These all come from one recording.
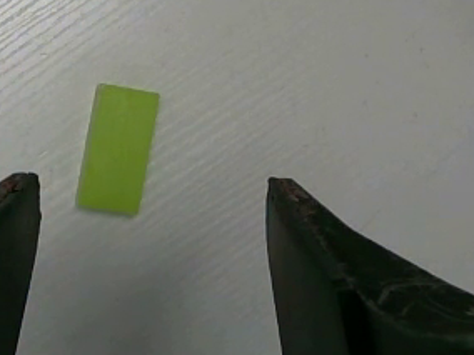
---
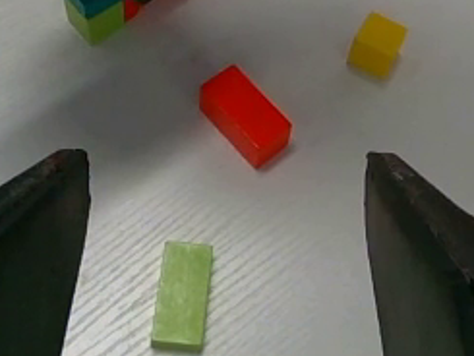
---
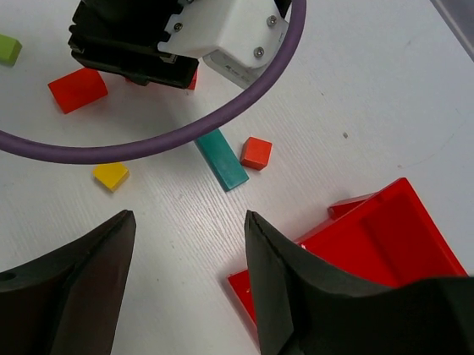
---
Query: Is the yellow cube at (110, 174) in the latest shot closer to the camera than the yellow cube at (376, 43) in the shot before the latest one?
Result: yes
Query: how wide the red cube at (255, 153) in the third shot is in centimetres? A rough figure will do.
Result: 3cm
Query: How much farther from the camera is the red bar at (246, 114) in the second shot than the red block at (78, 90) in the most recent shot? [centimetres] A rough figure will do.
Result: 9cm
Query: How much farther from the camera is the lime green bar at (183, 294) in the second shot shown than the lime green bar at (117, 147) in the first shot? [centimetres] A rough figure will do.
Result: 11cm
